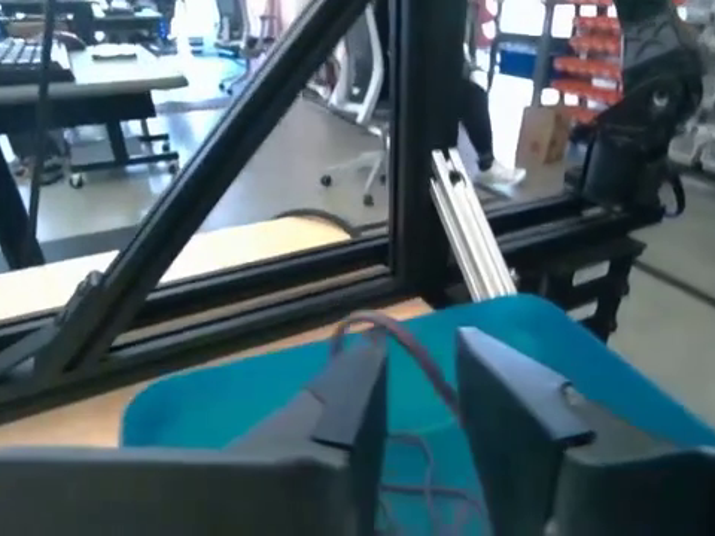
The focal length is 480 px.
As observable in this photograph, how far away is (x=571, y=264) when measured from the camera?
395 mm

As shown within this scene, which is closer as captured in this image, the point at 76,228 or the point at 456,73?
the point at 456,73

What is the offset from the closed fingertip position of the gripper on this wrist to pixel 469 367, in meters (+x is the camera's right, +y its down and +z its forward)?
(0.006, -0.001, -0.019)

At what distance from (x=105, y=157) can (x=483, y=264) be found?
3.080 meters

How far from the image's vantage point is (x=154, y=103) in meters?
0.818

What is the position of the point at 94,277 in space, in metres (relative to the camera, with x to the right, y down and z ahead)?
(-0.134, 0.005, 0.251)

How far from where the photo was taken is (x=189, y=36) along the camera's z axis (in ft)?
11.989

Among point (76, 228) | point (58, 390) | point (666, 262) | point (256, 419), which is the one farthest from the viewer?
point (76, 228)

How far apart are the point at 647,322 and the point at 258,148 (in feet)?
5.774

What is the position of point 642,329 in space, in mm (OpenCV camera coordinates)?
(970, 210, 1588)

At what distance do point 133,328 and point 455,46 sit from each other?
9.84 inches

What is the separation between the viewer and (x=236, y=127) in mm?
240

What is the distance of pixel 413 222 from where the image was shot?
30.9 centimetres

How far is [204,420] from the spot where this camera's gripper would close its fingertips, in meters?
0.118

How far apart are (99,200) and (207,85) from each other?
1.491 meters

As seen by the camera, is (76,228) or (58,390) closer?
(58,390)

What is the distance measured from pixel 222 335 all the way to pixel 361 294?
9.1 centimetres

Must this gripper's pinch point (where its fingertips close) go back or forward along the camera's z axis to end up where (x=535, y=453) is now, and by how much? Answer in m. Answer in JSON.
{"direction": "back", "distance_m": 0.045}

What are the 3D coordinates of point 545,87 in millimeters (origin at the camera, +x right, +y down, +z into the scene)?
(1286, -1234, 3234)

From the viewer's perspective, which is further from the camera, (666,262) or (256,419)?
(666,262)

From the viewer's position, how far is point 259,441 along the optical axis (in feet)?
0.198

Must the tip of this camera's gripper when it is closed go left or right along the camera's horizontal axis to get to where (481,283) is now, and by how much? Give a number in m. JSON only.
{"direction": "right", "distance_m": 0.059}

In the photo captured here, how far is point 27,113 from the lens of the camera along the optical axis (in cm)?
72.7

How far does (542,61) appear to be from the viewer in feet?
10.408

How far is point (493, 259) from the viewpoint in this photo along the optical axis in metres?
0.283

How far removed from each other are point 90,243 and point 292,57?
2.116 m

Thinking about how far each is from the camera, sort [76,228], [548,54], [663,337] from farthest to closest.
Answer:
1. [548,54]
2. [76,228]
3. [663,337]
